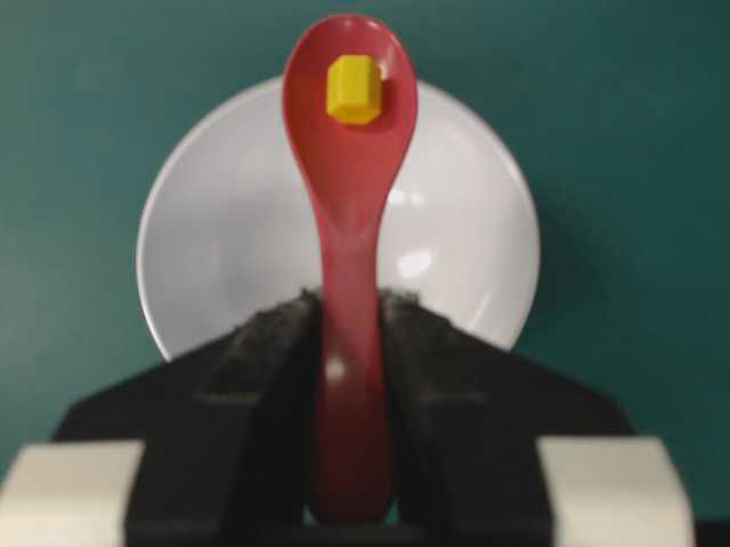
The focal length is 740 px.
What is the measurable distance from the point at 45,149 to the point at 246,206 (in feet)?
0.411

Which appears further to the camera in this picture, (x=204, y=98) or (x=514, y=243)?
(x=204, y=98)

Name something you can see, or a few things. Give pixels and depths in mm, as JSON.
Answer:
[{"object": "bowl", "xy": [229, 239], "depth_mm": 321}, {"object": "spoon", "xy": [350, 218], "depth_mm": 157}, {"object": "block", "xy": [351, 90], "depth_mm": 156}]

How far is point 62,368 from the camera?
1.100 ft

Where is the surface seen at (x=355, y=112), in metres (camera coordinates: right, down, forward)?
(-0.001, -0.036, 0.158)

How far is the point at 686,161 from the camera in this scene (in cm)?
36.2

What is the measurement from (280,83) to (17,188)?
0.517 feet

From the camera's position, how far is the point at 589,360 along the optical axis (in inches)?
12.94

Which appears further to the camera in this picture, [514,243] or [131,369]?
[131,369]

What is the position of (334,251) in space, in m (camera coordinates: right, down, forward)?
(-0.005, -0.007, 0.156)

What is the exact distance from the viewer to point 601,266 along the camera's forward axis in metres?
0.344

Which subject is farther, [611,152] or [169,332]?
[611,152]

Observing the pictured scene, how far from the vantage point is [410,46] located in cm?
38.8

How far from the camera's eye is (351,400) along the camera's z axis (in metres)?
0.147

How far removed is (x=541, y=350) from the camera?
0.331 m

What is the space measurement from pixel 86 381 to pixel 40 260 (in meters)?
0.066

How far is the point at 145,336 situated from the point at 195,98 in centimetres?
12.7

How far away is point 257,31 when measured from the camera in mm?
393
